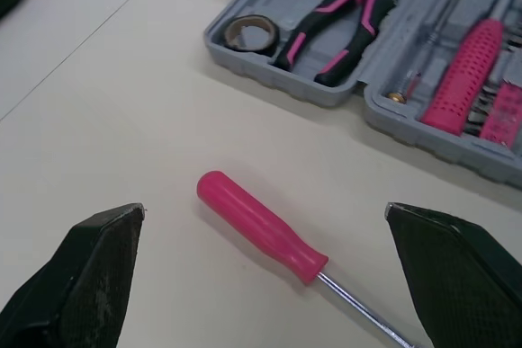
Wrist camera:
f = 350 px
(1) How much length does the screwdriver handle near (255, 221) have? [centimeters] Answer in JSON.
Solution: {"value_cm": 8.4}
(2) Not the length, the width: how wide is the screwdriver handle near (255, 221)? [centimeters] Answer in JSON.
Solution: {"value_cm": 2.0}
(3) How far into the scene is the screwdriver handle near (255, 221), counting from the camera? [centimeters] Answer in JSON.
Solution: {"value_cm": 19.5}
